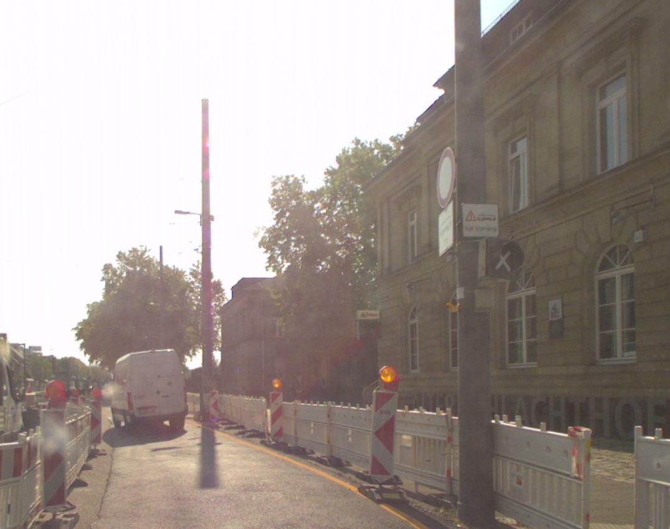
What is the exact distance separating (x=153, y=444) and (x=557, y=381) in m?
10.4

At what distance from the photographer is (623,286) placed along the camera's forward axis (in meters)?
15.5

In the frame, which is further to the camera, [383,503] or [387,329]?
[387,329]

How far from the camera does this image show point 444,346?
22.0 meters

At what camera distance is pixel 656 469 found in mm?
4889

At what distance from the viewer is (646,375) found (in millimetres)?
14141

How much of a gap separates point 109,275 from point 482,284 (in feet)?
195

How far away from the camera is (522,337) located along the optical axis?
61.0 feet

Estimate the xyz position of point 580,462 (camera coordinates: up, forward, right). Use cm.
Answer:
(-158, 512, 191)

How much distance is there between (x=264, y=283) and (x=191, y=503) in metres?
49.7

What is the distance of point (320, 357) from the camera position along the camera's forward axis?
2241 inches

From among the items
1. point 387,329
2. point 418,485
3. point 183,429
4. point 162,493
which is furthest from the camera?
point 387,329

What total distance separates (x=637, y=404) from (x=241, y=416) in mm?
11384

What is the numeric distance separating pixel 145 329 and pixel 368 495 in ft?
202

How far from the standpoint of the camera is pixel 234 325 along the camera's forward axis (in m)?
61.0

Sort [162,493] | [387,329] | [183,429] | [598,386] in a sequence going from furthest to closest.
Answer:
[387,329]
[183,429]
[598,386]
[162,493]

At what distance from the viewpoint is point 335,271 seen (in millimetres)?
44850

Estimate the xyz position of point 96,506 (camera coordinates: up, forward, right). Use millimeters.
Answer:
(-2956, 6830, -2977)

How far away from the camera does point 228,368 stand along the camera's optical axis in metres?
62.8

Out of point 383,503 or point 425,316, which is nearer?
point 383,503

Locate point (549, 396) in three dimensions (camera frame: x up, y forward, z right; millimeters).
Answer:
(-3317, 16083, 5171)

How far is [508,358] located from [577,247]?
163 inches
